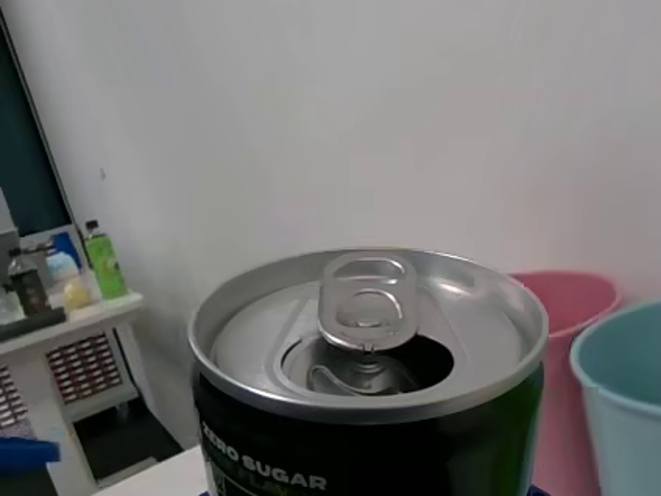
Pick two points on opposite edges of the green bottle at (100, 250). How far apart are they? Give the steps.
Physical size ≈ 20.7 cm
Endpoints: (90, 220), (115, 297)
Size in pixels = √((115 − 90)² + (297 − 220)²) = 81 px
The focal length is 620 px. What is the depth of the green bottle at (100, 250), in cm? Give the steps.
Distance = focal length × physical size ÷ size in pixels = 620 × 20.7 ÷ 81 = 158.4 cm
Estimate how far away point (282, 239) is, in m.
1.032
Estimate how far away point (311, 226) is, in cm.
92.6
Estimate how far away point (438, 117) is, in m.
0.602
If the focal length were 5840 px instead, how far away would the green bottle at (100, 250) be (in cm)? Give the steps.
Distance = focal length × physical size ÷ size in pixels = 5840 × 20.7 ÷ 81 = 1492.4 cm
